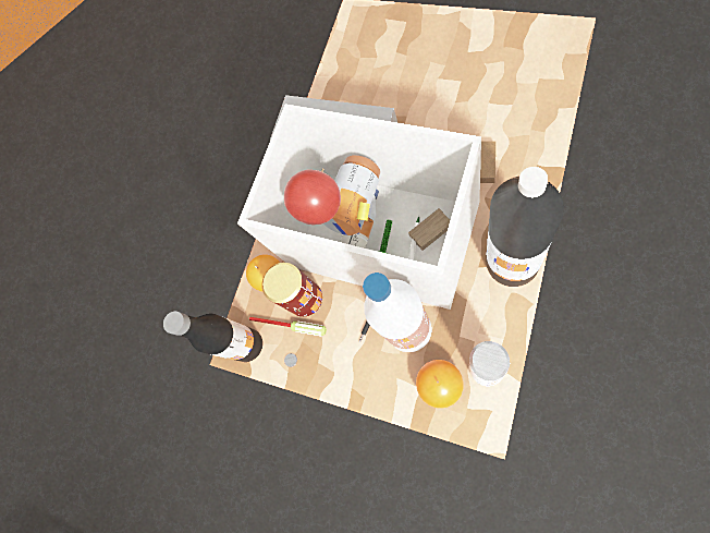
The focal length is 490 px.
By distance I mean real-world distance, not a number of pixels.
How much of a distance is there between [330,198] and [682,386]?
140.4cm

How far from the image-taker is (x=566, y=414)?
1.559m

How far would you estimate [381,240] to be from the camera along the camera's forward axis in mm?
883

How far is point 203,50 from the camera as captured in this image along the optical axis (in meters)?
2.346

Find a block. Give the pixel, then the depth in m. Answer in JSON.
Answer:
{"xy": [430, 229], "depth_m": 0.848}

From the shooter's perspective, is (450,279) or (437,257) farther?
(437,257)

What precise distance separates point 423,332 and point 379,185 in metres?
0.314

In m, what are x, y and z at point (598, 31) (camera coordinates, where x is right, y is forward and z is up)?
(0.970, 1.910, 0.938)

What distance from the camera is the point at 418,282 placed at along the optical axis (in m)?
0.705

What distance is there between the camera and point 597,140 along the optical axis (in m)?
1.786

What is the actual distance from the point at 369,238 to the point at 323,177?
0.705 feet

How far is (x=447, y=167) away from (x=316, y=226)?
281 mm

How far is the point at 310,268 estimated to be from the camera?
2.840ft

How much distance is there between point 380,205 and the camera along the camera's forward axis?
903 millimetres

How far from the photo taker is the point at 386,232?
0.865 m

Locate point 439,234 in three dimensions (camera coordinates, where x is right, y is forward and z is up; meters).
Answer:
(0.147, 0.849, 0.055)

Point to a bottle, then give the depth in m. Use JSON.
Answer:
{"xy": [216, 336], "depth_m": 0.737}

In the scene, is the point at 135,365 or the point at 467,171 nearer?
the point at 467,171

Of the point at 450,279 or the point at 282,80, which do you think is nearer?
the point at 450,279

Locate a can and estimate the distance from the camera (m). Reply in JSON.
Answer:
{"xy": [292, 289], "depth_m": 0.766}
